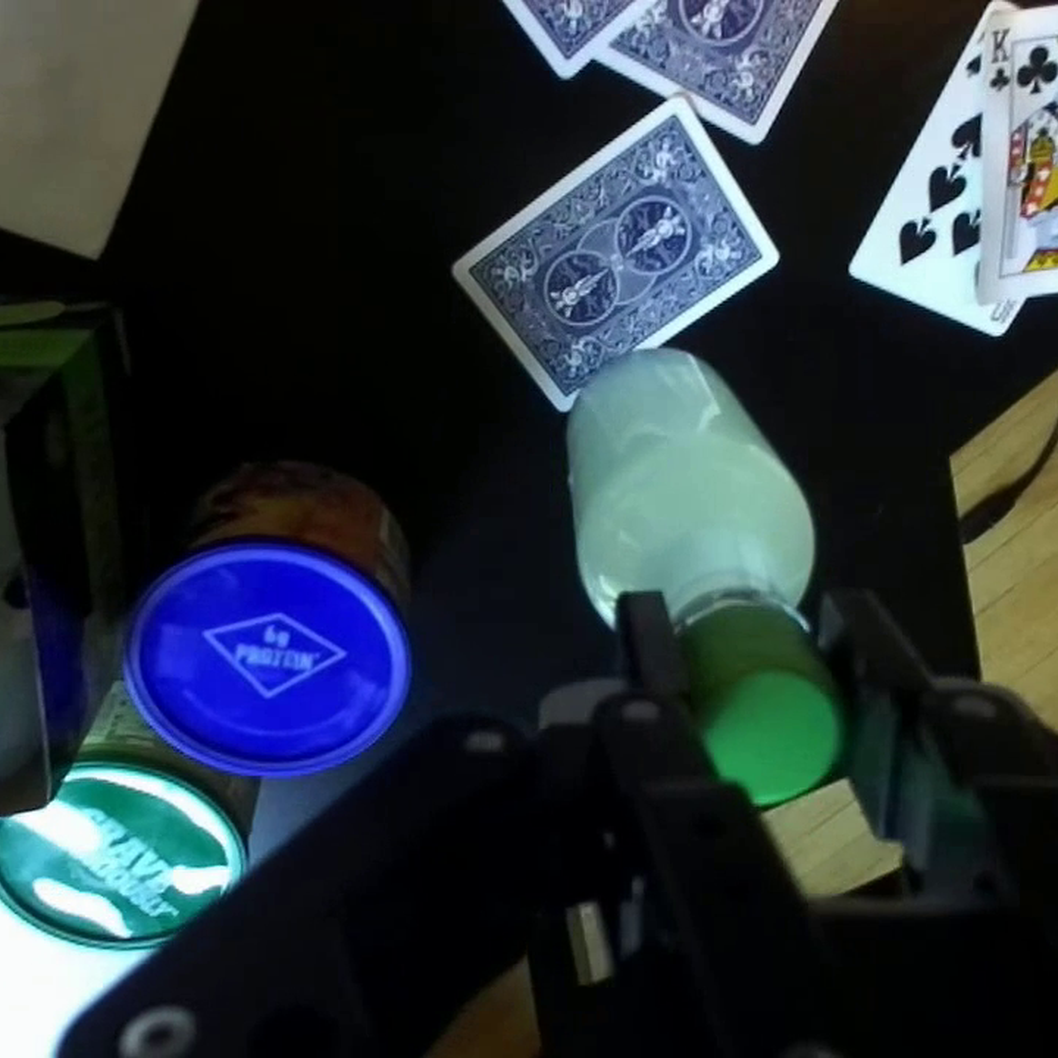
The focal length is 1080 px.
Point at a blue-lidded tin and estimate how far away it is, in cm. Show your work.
Location: (265, 644)
Edges: (268, 465), (268, 775)
Size in pixels = 775 - 465 = 310 px
True size: about 10.1 cm
Distance = focal length * true size / size in pixels = 1080 * 10.1 / 310 = 35.2 cm
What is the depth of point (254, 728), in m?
0.34
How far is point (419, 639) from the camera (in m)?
0.41
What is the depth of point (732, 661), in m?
0.15
